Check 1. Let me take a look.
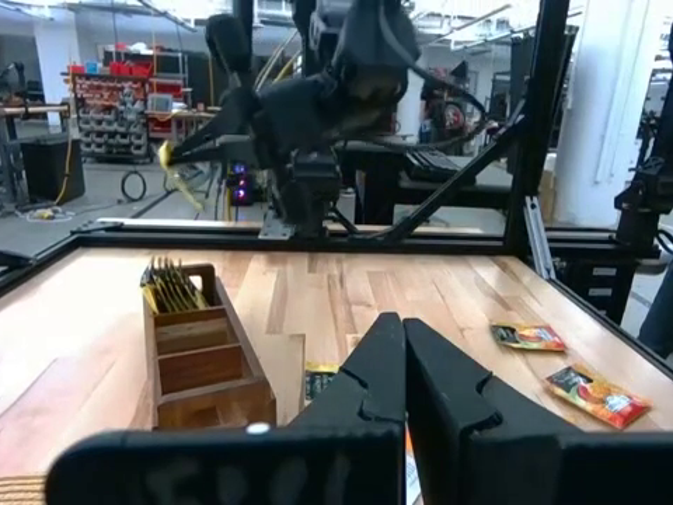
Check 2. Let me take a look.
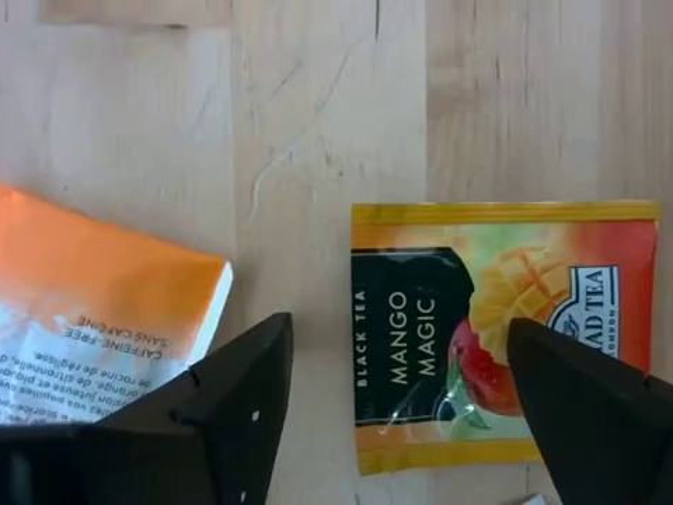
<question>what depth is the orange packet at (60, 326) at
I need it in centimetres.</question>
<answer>10.6 cm</answer>
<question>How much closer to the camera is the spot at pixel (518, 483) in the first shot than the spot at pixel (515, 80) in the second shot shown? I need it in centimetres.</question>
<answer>6.6 cm</answer>
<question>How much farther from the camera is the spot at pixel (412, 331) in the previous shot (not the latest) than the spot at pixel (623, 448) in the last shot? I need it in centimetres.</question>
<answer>3.0 cm</answer>
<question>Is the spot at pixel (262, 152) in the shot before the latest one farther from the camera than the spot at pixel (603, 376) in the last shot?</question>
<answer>yep</answer>
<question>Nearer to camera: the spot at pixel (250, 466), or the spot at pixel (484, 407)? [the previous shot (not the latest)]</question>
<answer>the spot at pixel (250, 466)</answer>
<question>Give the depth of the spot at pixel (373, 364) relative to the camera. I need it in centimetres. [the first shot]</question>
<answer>7.8 cm</answer>
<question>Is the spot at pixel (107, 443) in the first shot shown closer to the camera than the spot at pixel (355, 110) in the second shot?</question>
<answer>yep</answer>
